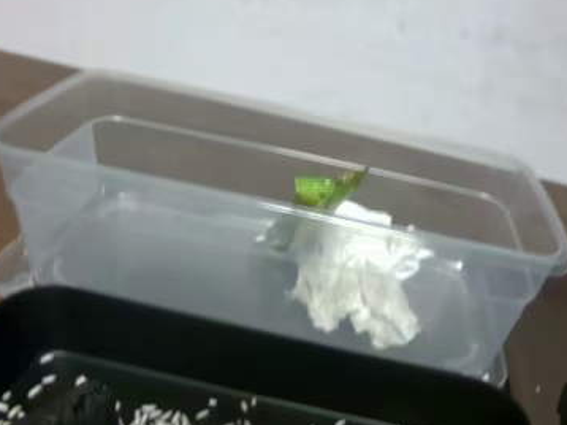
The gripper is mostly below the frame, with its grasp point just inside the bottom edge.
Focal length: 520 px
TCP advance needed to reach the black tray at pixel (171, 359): 146mm
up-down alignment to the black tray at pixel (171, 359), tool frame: 115mm down
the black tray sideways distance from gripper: 88mm left
